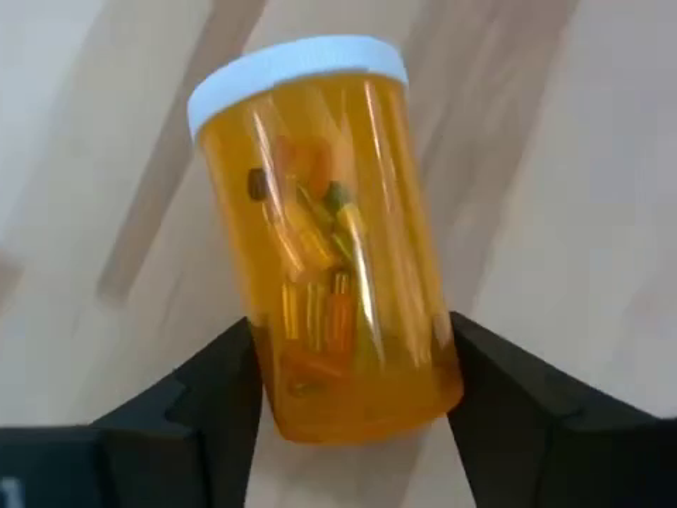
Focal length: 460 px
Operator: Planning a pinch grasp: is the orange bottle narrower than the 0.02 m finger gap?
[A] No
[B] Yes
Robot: A
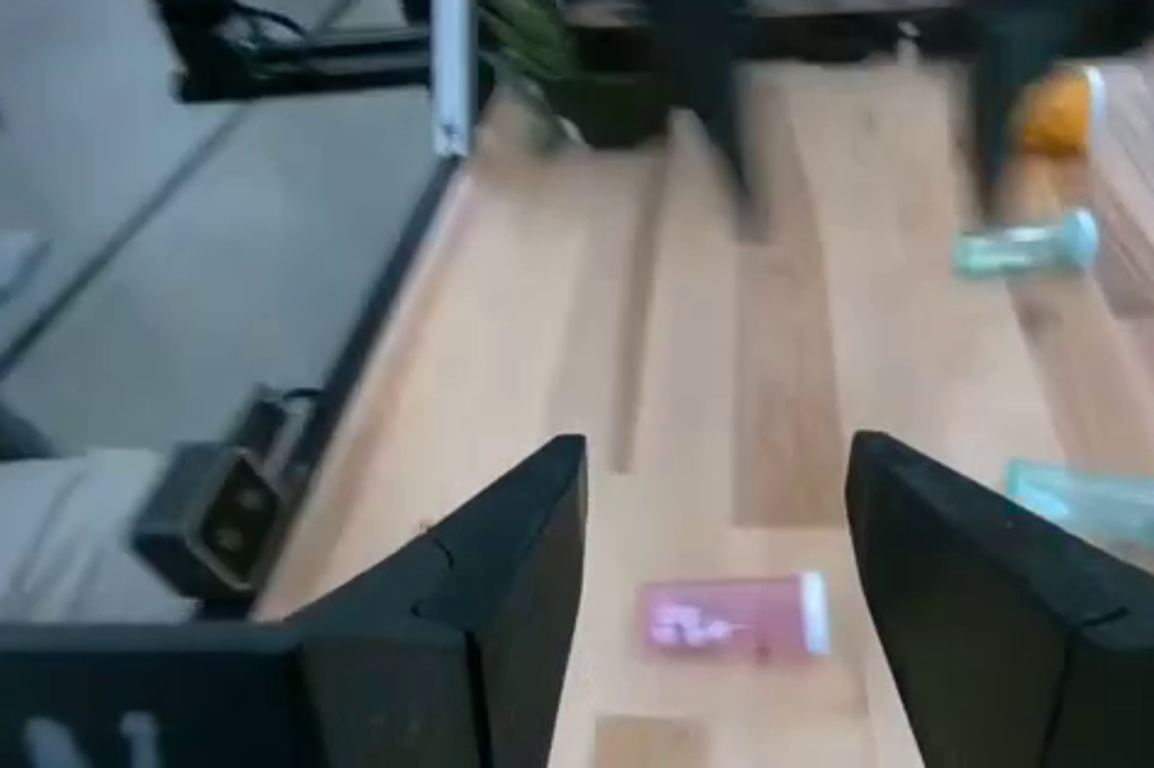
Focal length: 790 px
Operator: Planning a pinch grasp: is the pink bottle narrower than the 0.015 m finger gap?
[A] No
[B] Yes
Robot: A
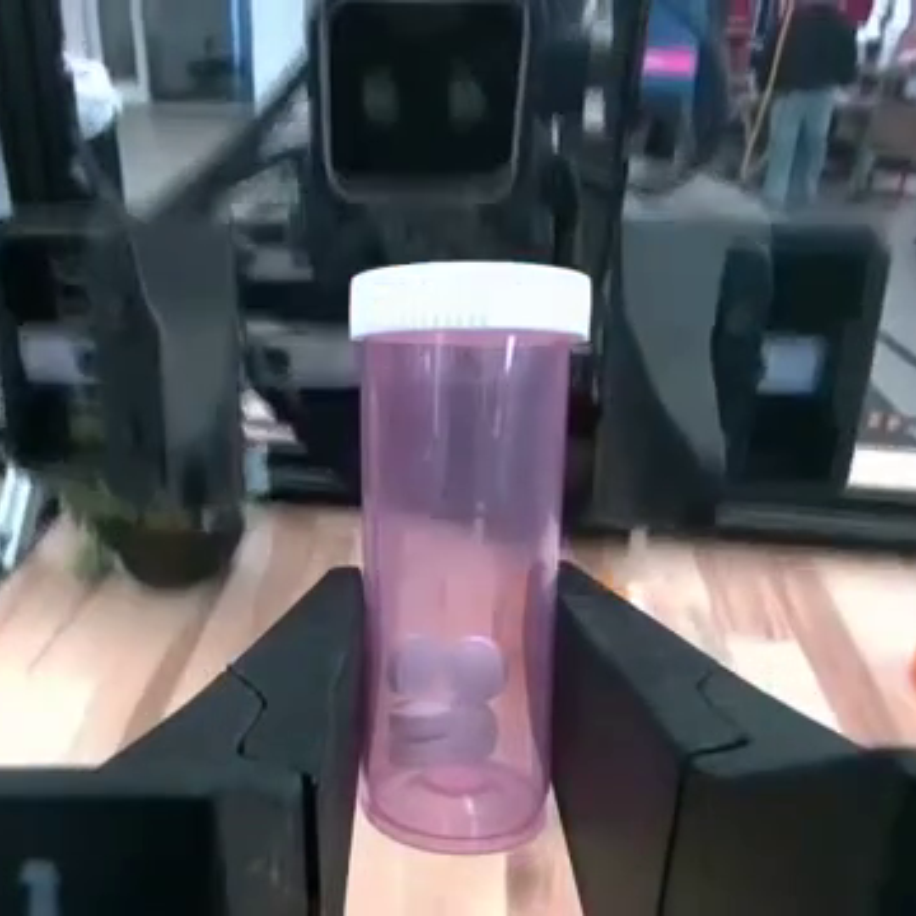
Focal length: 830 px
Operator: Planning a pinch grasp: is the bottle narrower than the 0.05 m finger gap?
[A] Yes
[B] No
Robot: A
